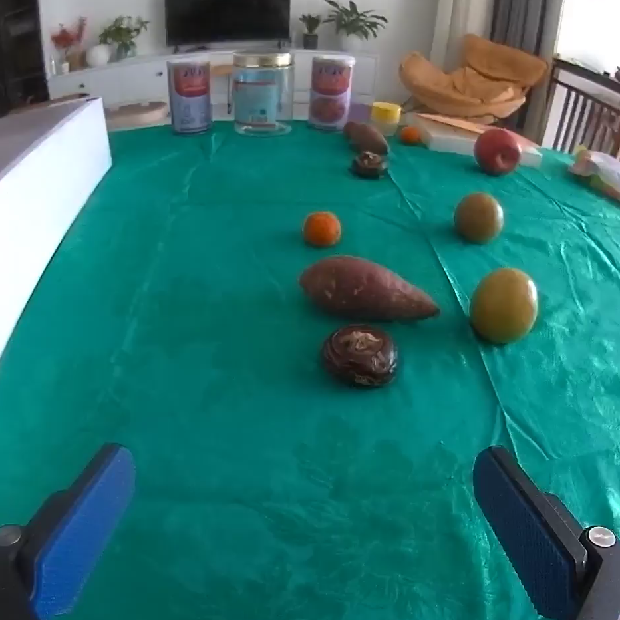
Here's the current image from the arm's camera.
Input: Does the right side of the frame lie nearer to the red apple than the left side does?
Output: yes
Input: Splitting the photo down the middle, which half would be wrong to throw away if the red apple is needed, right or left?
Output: right
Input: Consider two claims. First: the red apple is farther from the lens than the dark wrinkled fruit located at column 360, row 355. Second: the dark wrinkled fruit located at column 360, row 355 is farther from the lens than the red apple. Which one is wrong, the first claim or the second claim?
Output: the second claim
